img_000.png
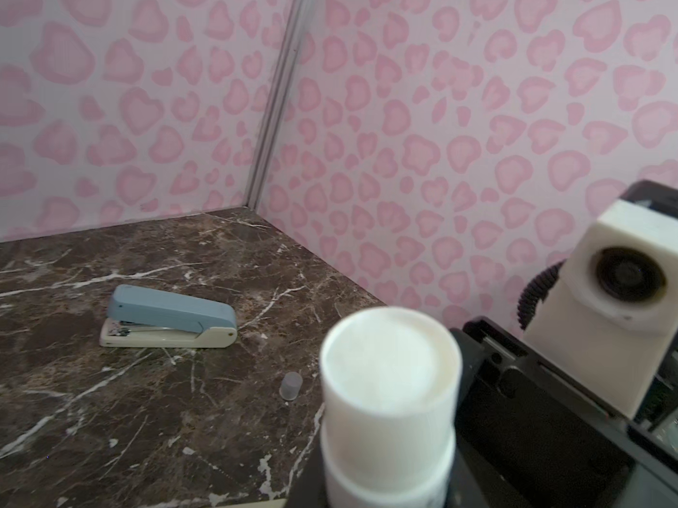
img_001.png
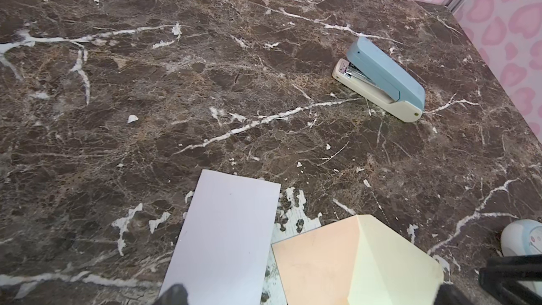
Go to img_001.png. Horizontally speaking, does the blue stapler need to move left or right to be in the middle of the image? left
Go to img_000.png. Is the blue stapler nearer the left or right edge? left
